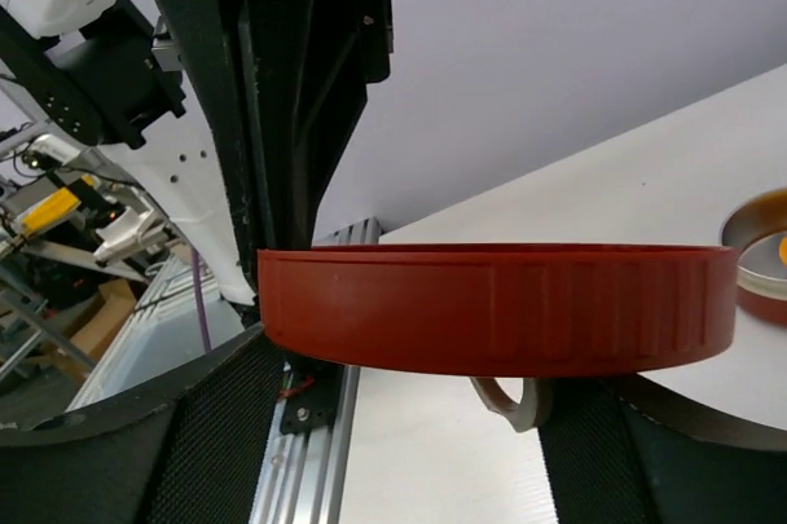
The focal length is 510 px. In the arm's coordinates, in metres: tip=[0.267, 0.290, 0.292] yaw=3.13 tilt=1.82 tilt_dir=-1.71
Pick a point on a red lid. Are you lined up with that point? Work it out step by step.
Red lid: pixel (470, 311)
Spot straight below the gripper: below the picture
Error right in the picture ≈ 0.033 m
Error up in the picture ≈ -0.051 m, after correcting for the viewing angle (in raw pixels, the point is above the landing spot)
Picture right, in the arm's axes = (cos(yaw), sin(yaw)) = (cos(3.13), sin(3.13)) = (-1.000, 0.012)
Picture up, in the arm's axes = (-sin(yaw), cos(yaw)) = (-0.012, -1.000)
Move = error right · picture right + error up · picture up = 0.033 · (-1.000, 0.012) + (-0.051) · (-0.012, -1.000) = (-0.032, 0.051) m
Target = tip + move = (0.267, 0.290) + (-0.032, 0.051) = (0.235, 0.341) m
Length of the move = √((-0.032)² + 0.051²) = 0.060 m
Lined up (within 0.02 m)? 0.060 ≥ 0.02, so no
